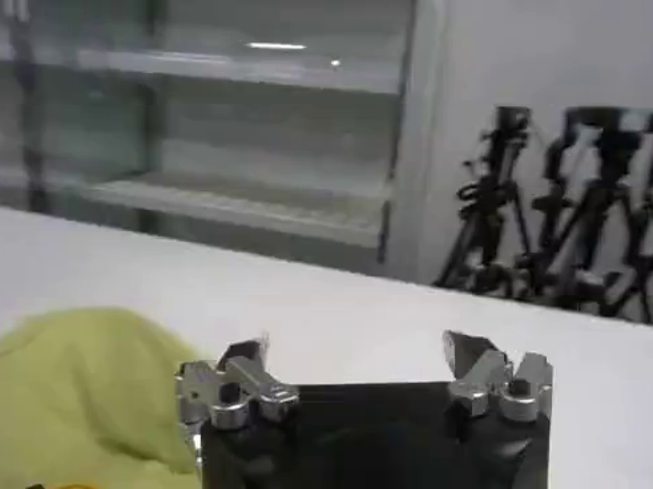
> Which is farther out, the spot at pixel [591, 39] or the shirt @ [47, 384]? Answer in a sentence.
Between the spot at pixel [591, 39] and the shirt @ [47, 384], the greater distance from the camera belongs to the spot at pixel [591, 39].
> Which is farther out, the spot at pixel [451, 315] or the spot at pixel [281, 270]? Answer in a sentence.
Between the spot at pixel [451, 315] and the spot at pixel [281, 270], the greater distance from the camera belongs to the spot at pixel [281, 270].
> Which is farther out, the spot at pixel [375, 153] or the spot at pixel [545, 250]? Answer in a sentence.
Between the spot at pixel [375, 153] and the spot at pixel [545, 250], the greater distance from the camera belongs to the spot at pixel [375, 153].
